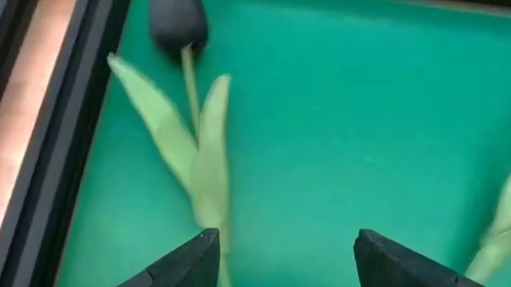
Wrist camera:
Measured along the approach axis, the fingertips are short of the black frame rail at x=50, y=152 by 6.7 cm.
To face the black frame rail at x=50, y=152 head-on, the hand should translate 11.1 cm left and 1.4 cm up.
